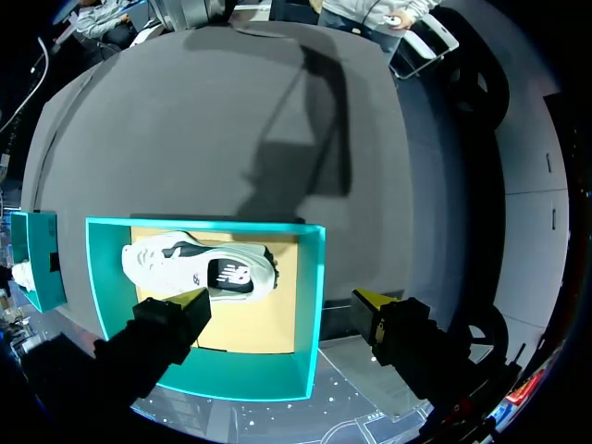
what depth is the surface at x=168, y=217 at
I'd estimate 33.9 cm.

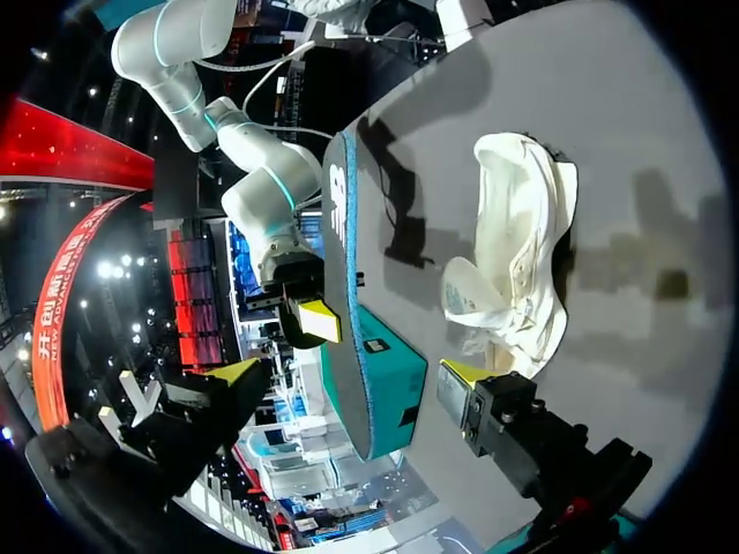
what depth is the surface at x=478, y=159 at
I'd estimate 19.1 cm.

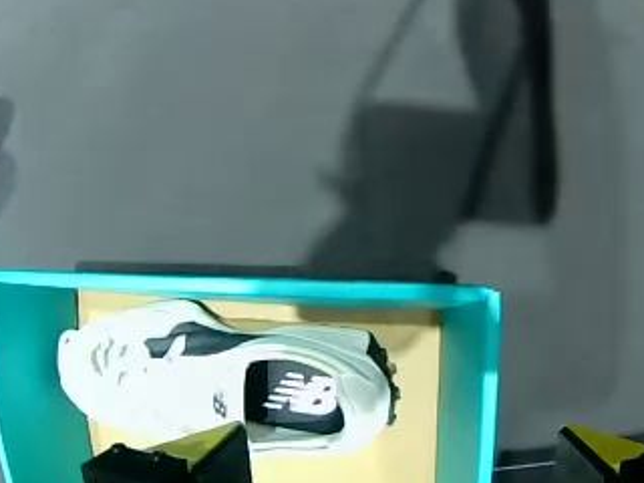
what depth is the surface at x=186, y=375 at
I'd estimate 27.1 cm.

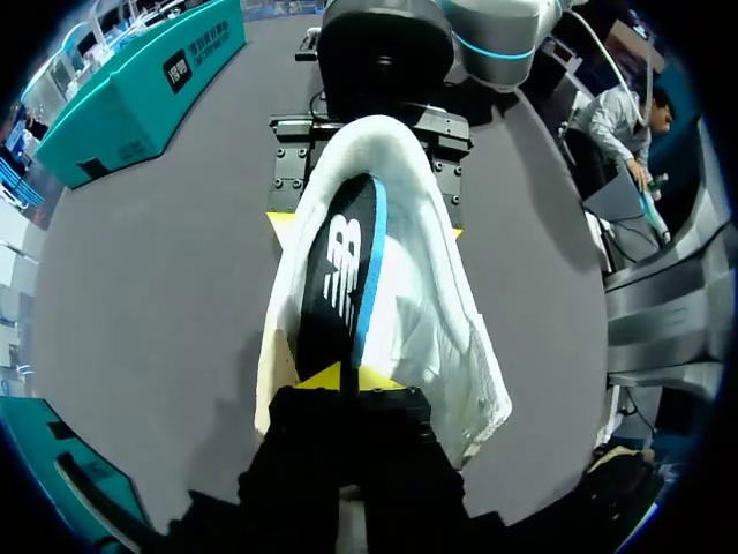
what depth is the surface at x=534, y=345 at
I'd estimate 18.8 cm.

